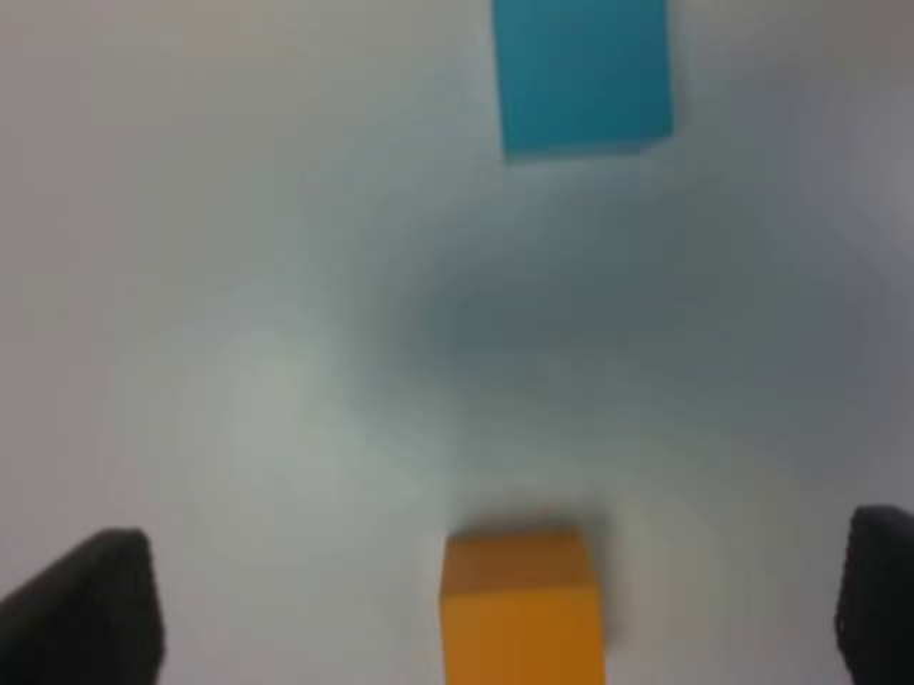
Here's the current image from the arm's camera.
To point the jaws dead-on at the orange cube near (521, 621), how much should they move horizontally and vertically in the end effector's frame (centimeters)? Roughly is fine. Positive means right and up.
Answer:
(+1, -7)
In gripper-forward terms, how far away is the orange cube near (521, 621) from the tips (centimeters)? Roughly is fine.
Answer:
7
